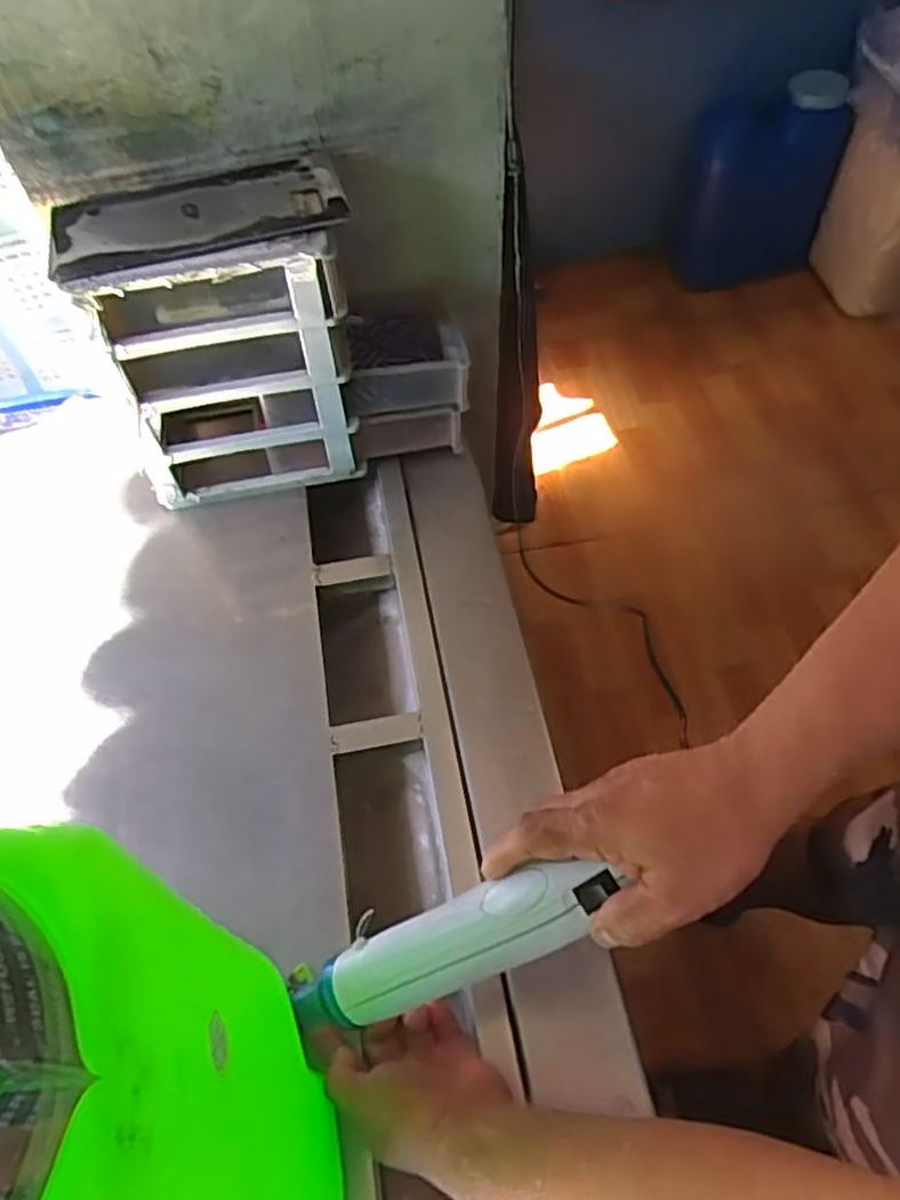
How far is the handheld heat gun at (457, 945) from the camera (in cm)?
41.8
